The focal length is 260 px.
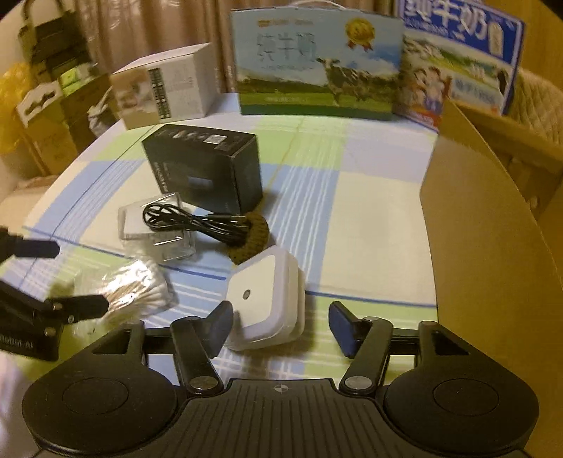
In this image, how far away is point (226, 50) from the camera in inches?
41.86

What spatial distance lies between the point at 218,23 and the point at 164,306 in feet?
4.536

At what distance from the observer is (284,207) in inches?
11.08

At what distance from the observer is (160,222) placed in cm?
21.9

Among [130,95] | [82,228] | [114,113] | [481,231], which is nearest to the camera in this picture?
[481,231]

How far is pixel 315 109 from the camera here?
1.377ft

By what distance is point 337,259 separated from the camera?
0.778 ft

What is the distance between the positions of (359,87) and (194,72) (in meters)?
0.285

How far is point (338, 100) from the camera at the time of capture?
40.1 centimetres

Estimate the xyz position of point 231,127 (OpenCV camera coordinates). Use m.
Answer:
(-0.085, -0.197, 0.411)

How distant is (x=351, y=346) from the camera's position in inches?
3.84

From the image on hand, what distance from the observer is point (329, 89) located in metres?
0.387

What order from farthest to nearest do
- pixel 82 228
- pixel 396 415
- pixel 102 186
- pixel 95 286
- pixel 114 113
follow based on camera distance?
pixel 114 113, pixel 102 186, pixel 82 228, pixel 95 286, pixel 396 415

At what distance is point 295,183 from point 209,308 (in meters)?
0.177

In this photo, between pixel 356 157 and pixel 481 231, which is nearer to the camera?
pixel 481 231

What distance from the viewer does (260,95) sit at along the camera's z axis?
0.408 metres

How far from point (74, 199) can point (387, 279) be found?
1.456 feet

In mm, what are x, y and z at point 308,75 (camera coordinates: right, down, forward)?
(45, -280, 372)

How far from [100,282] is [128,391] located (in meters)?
0.203

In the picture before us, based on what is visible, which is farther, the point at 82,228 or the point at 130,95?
the point at 130,95

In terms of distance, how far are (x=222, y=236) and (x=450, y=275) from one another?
0.633 feet

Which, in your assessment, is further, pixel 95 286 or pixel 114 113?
pixel 114 113

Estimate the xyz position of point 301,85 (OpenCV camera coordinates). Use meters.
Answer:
(0.033, -0.268, 0.387)
